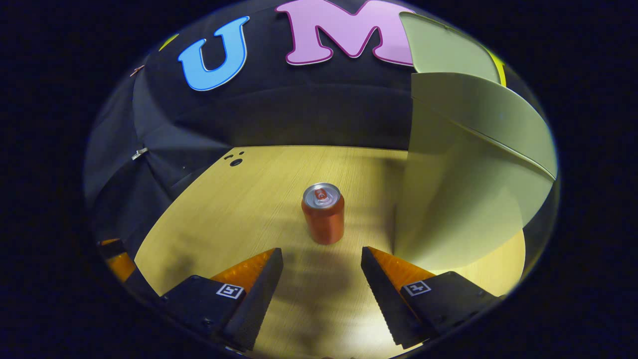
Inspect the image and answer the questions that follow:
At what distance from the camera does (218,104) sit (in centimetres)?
43.0

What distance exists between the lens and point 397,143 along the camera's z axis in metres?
0.466

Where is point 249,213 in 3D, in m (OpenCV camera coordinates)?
(-0.167, 0.079, 0.359)

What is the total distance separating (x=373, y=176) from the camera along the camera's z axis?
40.4 cm

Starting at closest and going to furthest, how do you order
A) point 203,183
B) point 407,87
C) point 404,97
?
point 407,87 → point 404,97 → point 203,183

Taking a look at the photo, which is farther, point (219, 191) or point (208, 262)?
point (219, 191)

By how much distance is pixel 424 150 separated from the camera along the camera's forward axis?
14.3 centimetres

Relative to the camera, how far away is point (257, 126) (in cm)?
52.6

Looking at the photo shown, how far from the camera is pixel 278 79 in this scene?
0.334 m

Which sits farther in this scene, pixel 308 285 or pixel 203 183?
pixel 203 183

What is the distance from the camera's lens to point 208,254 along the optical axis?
10.52 inches

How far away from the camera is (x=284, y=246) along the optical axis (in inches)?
11.03

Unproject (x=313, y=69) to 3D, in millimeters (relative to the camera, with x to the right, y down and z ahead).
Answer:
(-13, -322, 297)

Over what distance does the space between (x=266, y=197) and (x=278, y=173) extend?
0.107 metres

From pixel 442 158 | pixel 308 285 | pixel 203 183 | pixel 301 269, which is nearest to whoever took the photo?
pixel 442 158

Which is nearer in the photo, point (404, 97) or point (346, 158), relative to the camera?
point (404, 97)

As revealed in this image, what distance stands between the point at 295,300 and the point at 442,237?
0.769 feet

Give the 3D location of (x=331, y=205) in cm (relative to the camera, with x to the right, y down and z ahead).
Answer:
(1.6, 3.2, 20.7)

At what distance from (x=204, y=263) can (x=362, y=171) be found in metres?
0.483

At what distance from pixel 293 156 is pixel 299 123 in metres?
0.129

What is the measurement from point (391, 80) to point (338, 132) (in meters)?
0.253

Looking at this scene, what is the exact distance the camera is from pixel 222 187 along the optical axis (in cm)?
46.4

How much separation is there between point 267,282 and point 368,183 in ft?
1.133
